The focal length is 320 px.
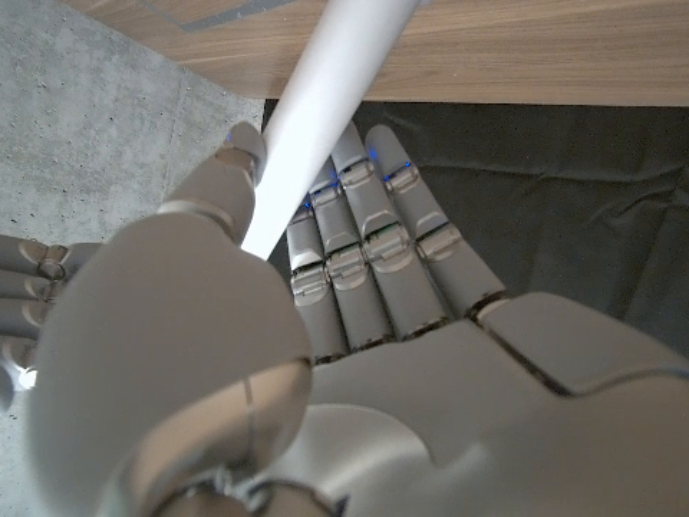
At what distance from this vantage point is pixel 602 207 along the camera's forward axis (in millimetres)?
380

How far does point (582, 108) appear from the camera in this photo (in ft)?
1.31

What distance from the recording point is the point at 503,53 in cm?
34.2

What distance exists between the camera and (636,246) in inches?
14.09

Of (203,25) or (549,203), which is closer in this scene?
(549,203)

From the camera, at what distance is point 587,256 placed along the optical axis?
384mm

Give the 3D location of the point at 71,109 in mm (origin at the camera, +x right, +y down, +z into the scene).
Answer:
(-524, -261, 595)

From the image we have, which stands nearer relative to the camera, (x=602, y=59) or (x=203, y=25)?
(x=602, y=59)

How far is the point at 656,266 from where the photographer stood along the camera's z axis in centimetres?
34.7

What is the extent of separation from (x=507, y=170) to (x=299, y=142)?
0.41 meters

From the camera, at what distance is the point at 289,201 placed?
0.12 metres

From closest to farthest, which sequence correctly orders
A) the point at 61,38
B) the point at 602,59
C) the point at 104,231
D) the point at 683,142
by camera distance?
the point at 602,59 < the point at 683,142 < the point at 61,38 < the point at 104,231

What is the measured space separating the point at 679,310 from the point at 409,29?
37.9cm

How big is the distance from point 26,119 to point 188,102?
298 mm

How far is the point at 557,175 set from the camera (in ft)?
1.34

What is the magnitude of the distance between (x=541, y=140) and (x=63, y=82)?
80.4 centimetres

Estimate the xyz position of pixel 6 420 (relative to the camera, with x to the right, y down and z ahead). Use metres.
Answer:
(-0.711, 0.312, 0.631)

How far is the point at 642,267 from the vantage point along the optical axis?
0.35m

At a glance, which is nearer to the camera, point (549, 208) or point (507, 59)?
point (507, 59)

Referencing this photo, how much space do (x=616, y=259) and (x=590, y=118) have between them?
0.506 ft

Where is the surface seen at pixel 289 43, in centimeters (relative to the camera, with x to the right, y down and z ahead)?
(-8.0, -28.1, 46.0)

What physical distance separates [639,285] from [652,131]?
15.1cm

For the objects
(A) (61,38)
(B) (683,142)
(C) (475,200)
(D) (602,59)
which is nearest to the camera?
(D) (602,59)
